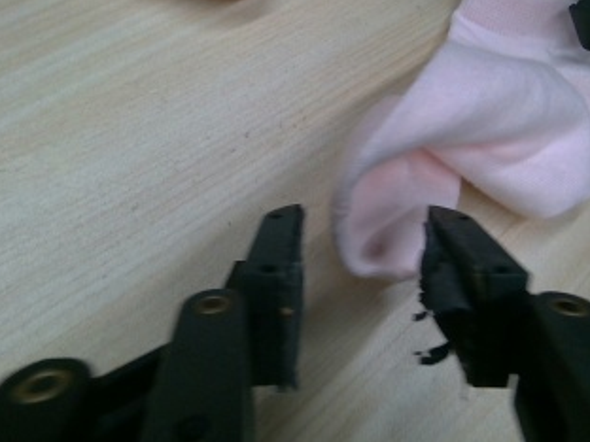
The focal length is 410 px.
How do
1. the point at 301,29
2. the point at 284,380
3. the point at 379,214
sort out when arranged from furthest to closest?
the point at 301,29, the point at 379,214, the point at 284,380

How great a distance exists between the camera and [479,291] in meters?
0.07

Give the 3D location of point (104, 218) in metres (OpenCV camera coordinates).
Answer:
(-0.049, -0.001, 0.111)

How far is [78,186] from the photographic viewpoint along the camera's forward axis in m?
0.11

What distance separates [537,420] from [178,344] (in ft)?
0.19

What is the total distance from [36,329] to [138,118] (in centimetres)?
6.1

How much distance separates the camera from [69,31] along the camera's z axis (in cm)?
12.6

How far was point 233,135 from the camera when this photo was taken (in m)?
0.12

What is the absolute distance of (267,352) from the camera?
0.07 meters

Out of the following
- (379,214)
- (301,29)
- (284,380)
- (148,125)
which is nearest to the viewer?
(284,380)

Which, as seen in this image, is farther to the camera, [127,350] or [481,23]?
[481,23]

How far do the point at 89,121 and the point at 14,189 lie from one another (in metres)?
0.03

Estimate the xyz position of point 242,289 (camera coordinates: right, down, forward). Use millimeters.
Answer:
(-9, 12, 73)

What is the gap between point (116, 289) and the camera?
105 millimetres

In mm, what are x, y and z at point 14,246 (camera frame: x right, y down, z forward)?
(-68, 6, 105)

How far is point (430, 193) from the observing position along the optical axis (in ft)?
0.35

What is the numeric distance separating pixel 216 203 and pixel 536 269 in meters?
0.10

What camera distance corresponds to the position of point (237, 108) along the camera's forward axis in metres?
0.13

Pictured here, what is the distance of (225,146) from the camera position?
0.403ft

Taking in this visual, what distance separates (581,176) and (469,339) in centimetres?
8.6

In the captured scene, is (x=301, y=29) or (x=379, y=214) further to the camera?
(x=301, y=29)

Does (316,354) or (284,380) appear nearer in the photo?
(284,380)

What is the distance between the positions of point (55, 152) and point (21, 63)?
30 mm
